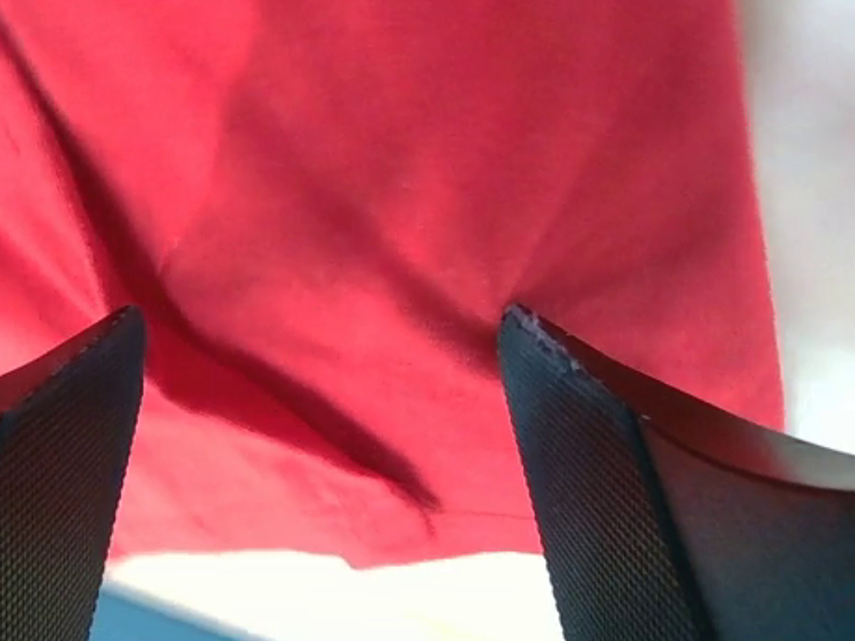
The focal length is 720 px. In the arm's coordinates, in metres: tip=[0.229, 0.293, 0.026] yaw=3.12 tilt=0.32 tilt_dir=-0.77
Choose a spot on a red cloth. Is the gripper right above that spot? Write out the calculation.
Red cloth: pixel (356, 66)
Spot straight below the gripper: (329, 309)
Gap right in the picture ≈ 0.005 m
Gap up in the picture ≈ 0.054 m
Picture right, in the arm's axes = (cos(yaw), sin(yaw)) = (cos(3.12), sin(3.12)) = (-1.000, 0.022)
Picture up, in the arm's axes = (-sin(yaw), cos(yaw)) = (-0.022, -1.000)
Move = gap right × picture right + gap up × picture up = 0.005 × (-1.000, 0.022) + 0.054 × (-0.022, -1.000) = (-0.006, -0.054) m
New position = tip + move = (0.229, 0.293) + (-0.006, -0.054) = (0.223, 0.239) m
Length of the move = √((-0.006)² + (-0.054)²) = 0.054 m
Lined up (within 0.02 m)? 0.054 ≥ 0.02, so no
